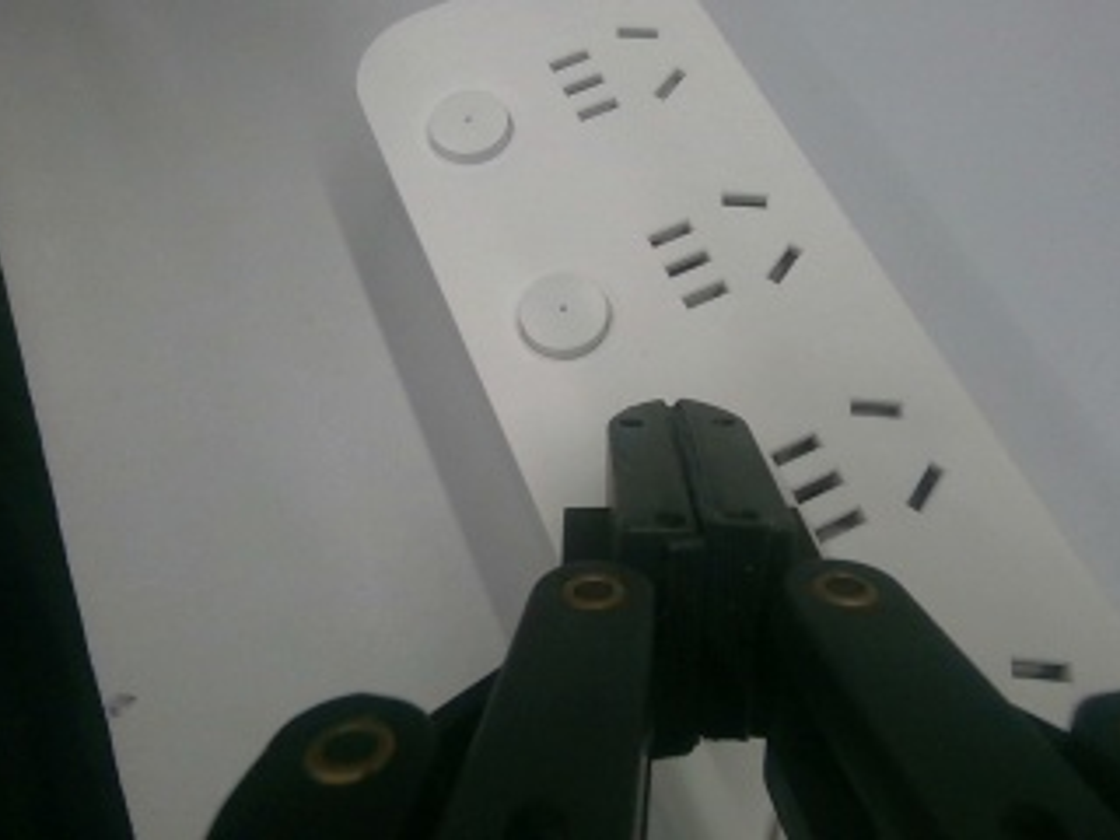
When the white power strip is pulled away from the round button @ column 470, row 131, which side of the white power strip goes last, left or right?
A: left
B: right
A
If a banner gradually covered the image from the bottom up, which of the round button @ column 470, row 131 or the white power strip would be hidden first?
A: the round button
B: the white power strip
B
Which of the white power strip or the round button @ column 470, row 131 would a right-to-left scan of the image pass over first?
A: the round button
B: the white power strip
B
